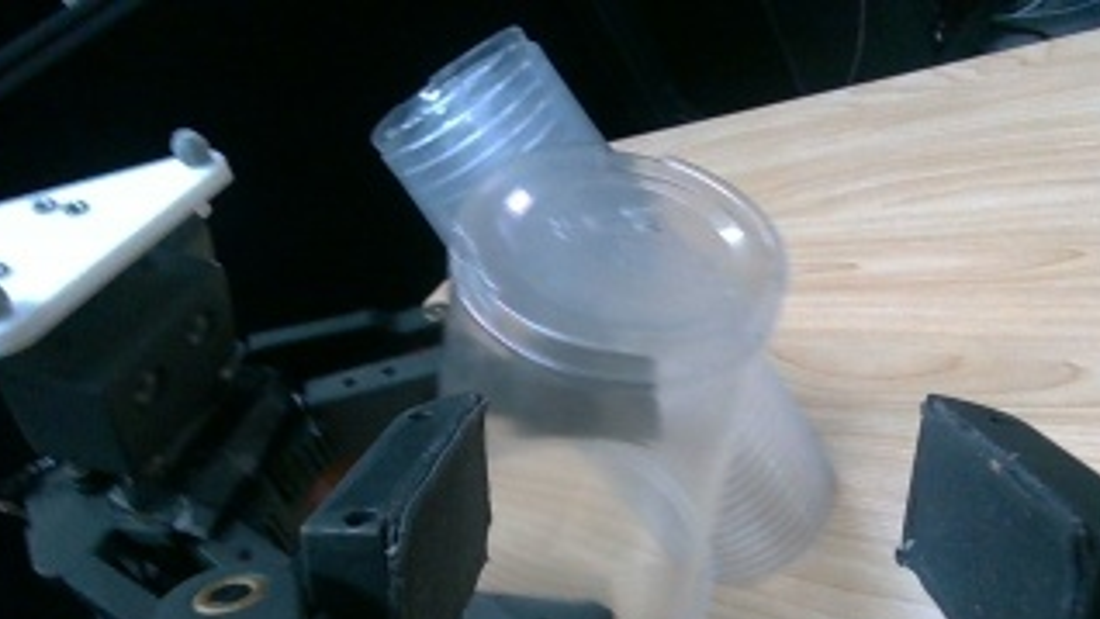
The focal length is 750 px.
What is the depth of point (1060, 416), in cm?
24.9
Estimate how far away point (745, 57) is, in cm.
161.2
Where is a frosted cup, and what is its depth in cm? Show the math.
Pixel: (496, 108)
Edge pixels: (405, 186), (561, 82)
Span in the image = √((561 − 405)² + (186 − 82)²) = 187 px
Actual span ≈ 4.7 cm
Depth = focal length × actual span / span in the image = 750 × 4.7 / 187 = 18.9 cm
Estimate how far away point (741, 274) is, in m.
0.107
